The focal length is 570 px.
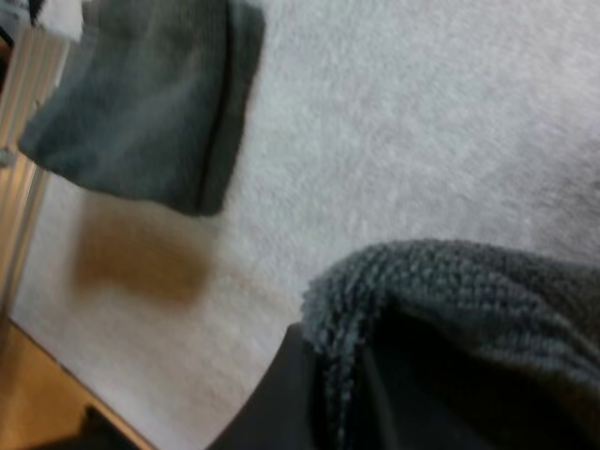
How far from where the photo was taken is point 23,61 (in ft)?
1.641

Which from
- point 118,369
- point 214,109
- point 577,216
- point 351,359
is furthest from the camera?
point 118,369

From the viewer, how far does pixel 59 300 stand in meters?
0.489

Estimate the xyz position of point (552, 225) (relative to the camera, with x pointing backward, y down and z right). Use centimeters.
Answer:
(-29.0, -0.4, 12.4)

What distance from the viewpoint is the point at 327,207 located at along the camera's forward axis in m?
0.357

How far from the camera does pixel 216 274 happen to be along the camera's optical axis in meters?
0.402

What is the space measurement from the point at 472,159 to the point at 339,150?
8.2 centimetres

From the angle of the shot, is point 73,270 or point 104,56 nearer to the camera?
point 104,56

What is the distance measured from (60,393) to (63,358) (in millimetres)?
30

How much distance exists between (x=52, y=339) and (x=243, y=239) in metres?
0.219

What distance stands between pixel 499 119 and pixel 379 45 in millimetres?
87

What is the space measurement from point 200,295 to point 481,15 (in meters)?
0.255

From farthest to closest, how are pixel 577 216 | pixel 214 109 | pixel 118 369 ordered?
1. pixel 118 369
2. pixel 214 109
3. pixel 577 216

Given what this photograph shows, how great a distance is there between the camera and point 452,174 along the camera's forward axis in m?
0.318

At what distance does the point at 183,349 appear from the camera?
41.5 centimetres

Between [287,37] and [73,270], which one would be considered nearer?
[287,37]

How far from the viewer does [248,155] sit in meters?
0.390

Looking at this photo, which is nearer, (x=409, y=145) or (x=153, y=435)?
(x=409, y=145)

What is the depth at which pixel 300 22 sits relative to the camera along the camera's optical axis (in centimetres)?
37.3

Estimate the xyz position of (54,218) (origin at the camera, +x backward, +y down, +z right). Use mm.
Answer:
(-494, -13, -216)

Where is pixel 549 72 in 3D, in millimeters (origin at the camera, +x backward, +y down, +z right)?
(-294, -82, 124)

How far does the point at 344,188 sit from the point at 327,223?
2.4 cm

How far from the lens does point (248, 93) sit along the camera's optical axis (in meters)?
0.391
